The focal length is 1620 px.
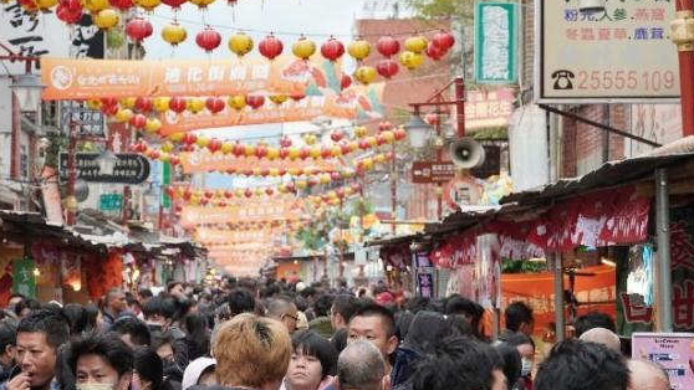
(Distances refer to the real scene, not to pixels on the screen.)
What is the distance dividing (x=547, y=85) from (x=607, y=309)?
3.14m

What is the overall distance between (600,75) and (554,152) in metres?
13.1

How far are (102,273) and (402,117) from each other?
21.0 metres

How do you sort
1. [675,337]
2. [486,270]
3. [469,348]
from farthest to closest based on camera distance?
1. [486,270]
2. [675,337]
3. [469,348]

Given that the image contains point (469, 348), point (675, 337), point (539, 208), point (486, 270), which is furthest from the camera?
point (486, 270)

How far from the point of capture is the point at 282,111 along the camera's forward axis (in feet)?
118

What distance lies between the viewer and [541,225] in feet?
54.6

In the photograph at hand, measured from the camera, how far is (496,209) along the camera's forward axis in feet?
57.2

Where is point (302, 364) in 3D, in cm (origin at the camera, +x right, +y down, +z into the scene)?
(-25, 95, 909)

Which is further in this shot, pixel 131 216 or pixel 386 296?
pixel 131 216

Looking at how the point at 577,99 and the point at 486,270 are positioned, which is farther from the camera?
the point at 486,270

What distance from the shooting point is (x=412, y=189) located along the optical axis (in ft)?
257

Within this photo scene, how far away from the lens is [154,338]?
40.1 ft

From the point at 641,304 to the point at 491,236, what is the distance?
6014 mm

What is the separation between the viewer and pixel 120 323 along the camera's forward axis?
10.7m

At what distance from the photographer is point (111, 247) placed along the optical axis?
34.9 meters

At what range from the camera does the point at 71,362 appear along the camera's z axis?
7.35m

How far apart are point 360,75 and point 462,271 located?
542 cm

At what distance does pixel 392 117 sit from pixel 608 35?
3740cm

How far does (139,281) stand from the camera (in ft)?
179

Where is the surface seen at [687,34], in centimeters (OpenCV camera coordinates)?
(279, -132, 1350)

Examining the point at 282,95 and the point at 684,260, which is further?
the point at 282,95

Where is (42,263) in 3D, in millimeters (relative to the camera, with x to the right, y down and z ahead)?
(-5461, 1239, 28857)
